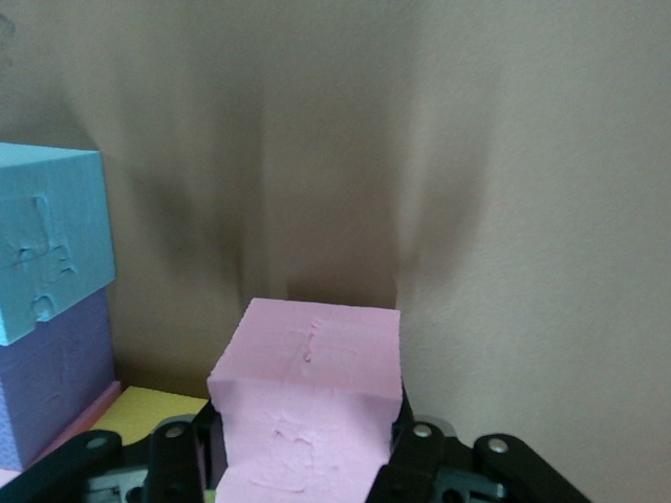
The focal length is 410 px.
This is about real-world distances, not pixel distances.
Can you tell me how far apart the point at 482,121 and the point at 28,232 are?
168 mm

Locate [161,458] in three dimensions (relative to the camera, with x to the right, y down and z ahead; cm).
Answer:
(-4.4, 5.0, 10.0)

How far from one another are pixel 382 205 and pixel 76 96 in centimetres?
13.4

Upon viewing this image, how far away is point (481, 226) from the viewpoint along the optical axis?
16.2 centimetres

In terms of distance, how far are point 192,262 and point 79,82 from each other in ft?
0.282

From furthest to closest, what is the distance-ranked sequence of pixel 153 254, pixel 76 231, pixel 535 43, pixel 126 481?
pixel 153 254 > pixel 76 231 > pixel 535 43 > pixel 126 481

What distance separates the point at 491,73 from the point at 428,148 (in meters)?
0.033

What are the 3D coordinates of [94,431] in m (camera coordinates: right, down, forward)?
(-0.067, 0.048, 0.110)

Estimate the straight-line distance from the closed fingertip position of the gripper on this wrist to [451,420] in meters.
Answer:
0.074

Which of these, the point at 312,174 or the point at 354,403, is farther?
the point at 312,174

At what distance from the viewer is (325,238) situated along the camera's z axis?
172mm

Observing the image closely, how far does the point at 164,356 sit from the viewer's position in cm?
20.6

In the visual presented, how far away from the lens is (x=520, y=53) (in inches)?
5.52

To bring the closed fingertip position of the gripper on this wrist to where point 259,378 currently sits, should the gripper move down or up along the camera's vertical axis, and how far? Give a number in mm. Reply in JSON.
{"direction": "up", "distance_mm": 25}

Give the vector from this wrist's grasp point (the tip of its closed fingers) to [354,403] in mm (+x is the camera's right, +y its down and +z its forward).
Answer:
(15, -18, -44)

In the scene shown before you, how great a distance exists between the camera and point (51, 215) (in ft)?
0.499

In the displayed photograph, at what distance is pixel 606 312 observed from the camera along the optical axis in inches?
6.60

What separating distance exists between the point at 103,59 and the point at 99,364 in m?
0.140

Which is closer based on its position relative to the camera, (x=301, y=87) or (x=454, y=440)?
(x=454, y=440)

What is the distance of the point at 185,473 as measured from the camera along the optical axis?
0.295 feet

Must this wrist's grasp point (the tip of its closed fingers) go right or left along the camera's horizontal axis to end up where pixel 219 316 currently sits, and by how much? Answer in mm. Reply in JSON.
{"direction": "left", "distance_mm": 46}

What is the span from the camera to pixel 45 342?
0.537 ft

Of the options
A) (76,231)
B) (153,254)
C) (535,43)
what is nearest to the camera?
(535,43)

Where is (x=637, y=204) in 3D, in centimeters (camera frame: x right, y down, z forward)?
(11.3, -1.9, 15.2)

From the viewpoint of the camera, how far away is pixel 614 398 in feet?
0.592

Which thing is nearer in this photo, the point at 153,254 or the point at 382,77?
the point at 382,77

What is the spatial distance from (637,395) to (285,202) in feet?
0.578
